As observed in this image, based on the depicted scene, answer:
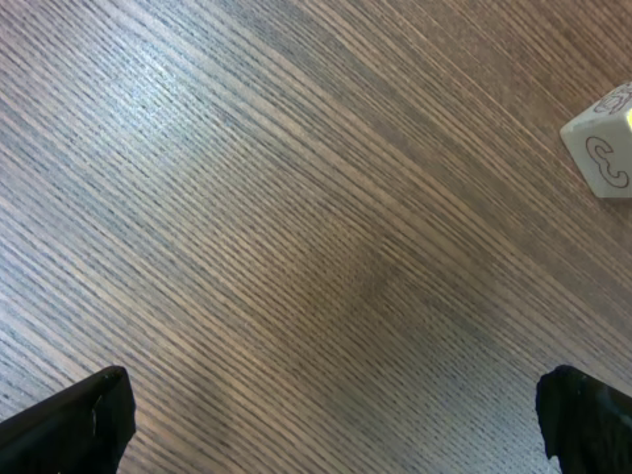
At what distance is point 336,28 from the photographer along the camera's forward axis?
14.0 cm

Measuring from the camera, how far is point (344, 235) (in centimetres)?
14.5

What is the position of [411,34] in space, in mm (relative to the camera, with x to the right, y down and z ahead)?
(32, -68, 142)

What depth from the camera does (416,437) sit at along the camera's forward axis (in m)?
0.153

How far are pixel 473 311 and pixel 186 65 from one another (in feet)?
0.419

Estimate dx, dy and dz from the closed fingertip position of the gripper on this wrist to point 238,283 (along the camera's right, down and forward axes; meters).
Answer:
(-0.031, -0.018, 0.049)

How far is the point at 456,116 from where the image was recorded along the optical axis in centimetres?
14.5

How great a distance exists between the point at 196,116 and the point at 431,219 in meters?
0.085

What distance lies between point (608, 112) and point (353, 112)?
0.081 m

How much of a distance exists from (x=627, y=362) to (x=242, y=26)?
186 mm

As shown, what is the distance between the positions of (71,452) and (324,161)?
0.334 ft

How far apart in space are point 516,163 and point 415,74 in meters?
0.048

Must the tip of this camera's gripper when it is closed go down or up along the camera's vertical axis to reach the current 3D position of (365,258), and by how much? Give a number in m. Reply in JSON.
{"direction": "up", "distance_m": 0.026}

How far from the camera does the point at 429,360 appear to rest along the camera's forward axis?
0.495ft

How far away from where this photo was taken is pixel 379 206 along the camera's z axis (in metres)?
0.146

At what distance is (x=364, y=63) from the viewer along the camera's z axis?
0.142 meters

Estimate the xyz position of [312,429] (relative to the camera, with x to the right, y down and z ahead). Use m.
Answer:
(-0.001, 0.068, 0.150)

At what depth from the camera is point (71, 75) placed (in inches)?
5.34

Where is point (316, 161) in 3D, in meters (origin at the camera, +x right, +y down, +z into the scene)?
(0.000, -0.025, 0.143)

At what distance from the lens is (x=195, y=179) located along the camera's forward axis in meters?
0.141

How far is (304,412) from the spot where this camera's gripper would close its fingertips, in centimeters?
6.1

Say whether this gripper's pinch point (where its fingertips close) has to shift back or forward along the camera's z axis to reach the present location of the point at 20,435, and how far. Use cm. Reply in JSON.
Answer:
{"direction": "back", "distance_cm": 2.8}
